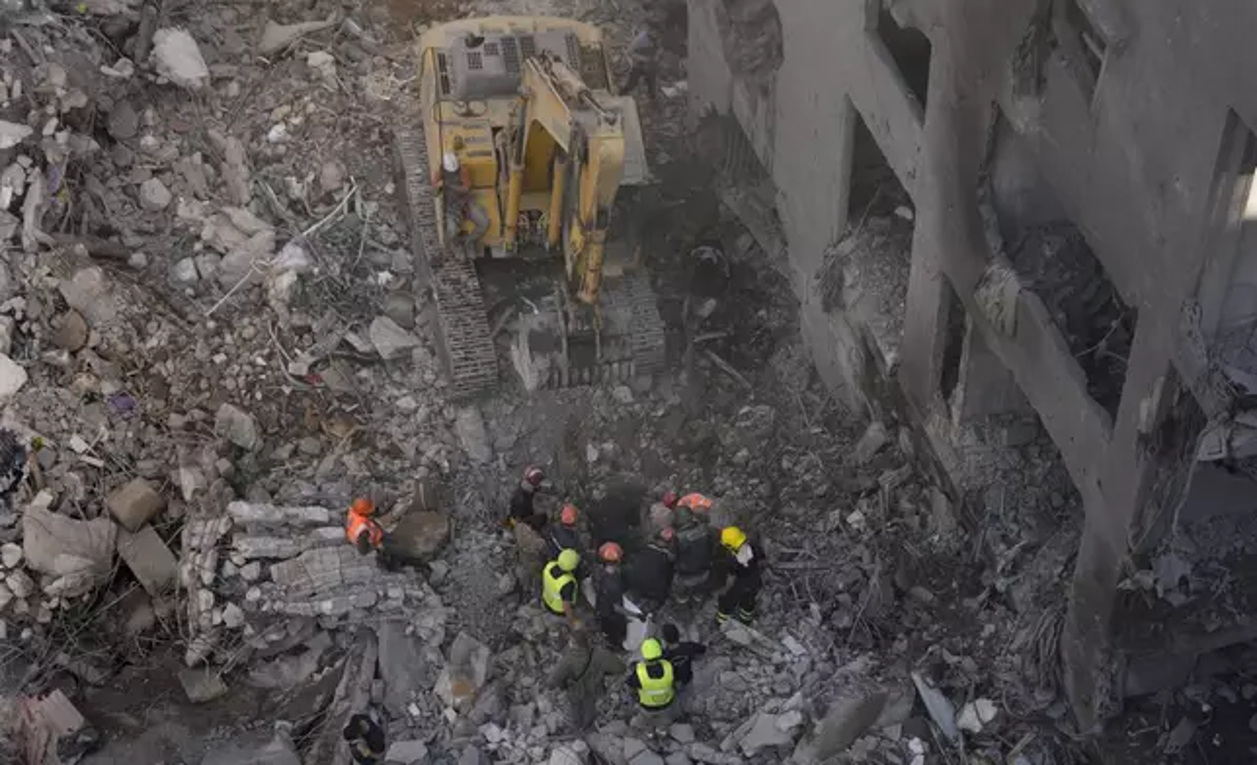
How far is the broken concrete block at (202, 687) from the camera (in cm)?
1395.3
